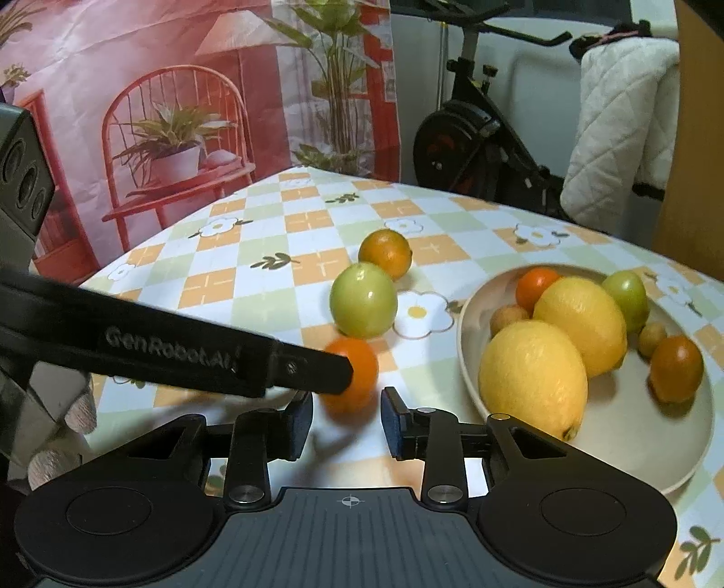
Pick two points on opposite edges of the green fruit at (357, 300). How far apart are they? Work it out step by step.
Real span ≈ 4.4 cm
Edge pixels: (329, 300), (397, 300)
Apparent span = 397 − 329 = 68 px
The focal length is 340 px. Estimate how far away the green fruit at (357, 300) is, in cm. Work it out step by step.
Depth = focal length × real span ÷ apparent span = 340 × 4.4 ÷ 68 = 22.0 cm
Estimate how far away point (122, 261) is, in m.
0.38
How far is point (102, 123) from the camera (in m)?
0.59
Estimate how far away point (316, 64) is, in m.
0.78
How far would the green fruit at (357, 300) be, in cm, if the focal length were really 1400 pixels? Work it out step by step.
Depth = focal length × real span ÷ apparent span = 1400 × 4.4 ÷ 68 = 90.6 cm
